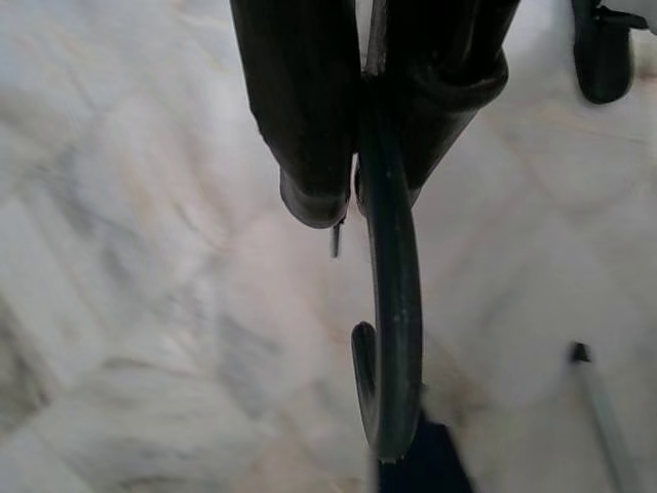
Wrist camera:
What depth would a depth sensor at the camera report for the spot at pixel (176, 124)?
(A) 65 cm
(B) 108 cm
(A)
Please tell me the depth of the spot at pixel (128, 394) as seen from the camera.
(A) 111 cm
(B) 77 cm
(B)
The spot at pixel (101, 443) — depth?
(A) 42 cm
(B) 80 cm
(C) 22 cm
(B)
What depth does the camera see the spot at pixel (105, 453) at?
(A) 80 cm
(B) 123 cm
(A)
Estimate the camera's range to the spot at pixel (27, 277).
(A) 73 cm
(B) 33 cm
(A)
